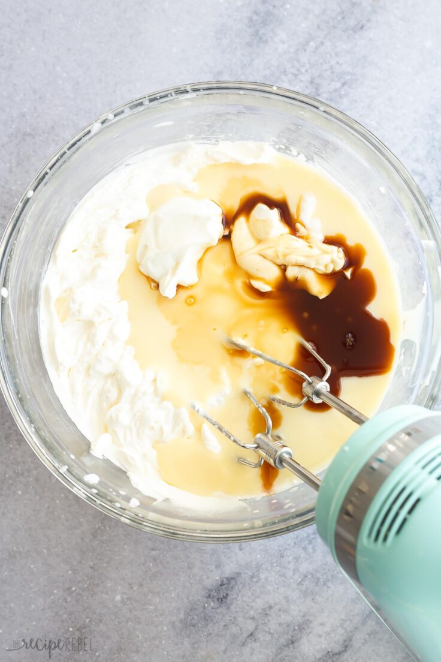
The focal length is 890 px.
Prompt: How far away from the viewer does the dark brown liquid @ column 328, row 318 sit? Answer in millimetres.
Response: 494

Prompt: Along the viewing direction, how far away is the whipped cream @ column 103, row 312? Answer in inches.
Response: 19.5

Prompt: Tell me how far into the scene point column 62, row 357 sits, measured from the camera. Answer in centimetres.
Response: 50.5

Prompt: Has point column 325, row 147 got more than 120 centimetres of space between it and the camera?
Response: No

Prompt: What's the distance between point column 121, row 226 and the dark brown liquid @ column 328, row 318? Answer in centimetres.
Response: 12.7

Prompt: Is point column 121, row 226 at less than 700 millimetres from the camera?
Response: Yes

